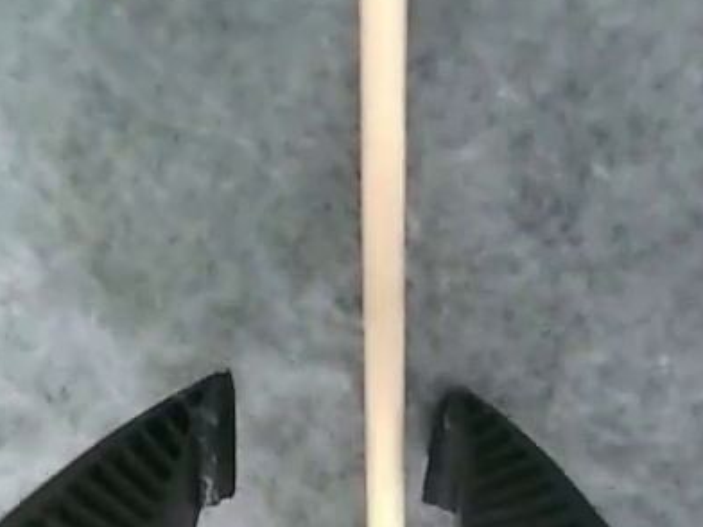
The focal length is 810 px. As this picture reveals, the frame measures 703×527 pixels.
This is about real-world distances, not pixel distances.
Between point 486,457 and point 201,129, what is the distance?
0.060m

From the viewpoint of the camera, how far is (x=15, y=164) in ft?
0.392

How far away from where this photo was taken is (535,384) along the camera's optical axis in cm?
12.1

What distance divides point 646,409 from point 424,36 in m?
0.062

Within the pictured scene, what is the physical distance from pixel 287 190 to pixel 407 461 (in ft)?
0.151

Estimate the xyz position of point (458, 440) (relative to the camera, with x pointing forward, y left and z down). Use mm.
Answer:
(111, -14, 24)

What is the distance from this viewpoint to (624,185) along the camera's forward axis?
11.2 centimetres

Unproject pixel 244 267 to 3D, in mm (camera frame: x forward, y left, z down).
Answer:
(120, 16, 1)

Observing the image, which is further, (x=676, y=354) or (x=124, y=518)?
(x=676, y=354)

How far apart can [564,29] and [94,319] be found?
0.080 metres

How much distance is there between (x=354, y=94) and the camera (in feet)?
0.366

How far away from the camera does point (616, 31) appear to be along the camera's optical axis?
0.353 ft

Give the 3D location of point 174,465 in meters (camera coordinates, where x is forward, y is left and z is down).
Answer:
(0.105, 0.023, 0.027)

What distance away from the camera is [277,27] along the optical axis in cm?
11.1

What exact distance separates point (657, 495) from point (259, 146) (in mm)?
78

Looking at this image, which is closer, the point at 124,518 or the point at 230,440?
the point at 124,518

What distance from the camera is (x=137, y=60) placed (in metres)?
0.114

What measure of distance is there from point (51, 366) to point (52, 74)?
0.152ft

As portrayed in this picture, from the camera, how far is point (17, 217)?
0.122m

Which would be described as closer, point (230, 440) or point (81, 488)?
point (81, 488)

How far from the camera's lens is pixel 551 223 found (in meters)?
0.114
